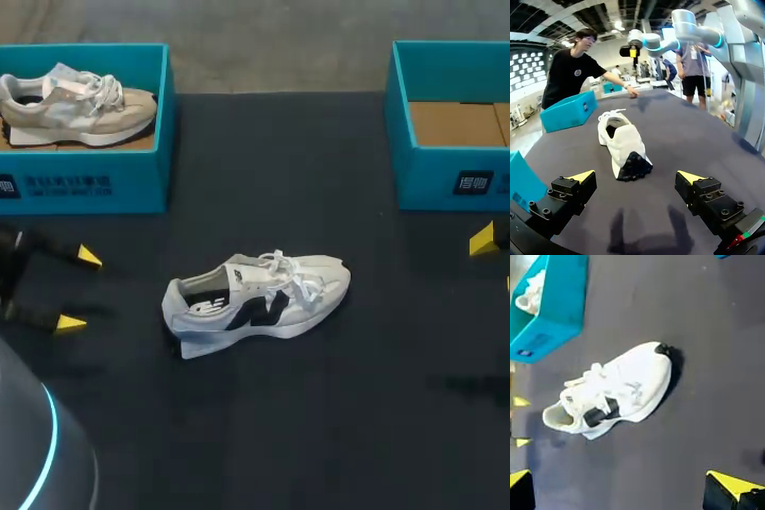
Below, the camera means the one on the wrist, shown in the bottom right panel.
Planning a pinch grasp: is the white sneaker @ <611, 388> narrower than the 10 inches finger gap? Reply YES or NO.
YES
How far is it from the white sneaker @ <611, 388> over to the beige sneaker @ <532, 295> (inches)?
22.4 inches
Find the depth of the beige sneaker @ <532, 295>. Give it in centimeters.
74.9 centimeters
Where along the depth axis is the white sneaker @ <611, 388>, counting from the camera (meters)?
0.386 meters
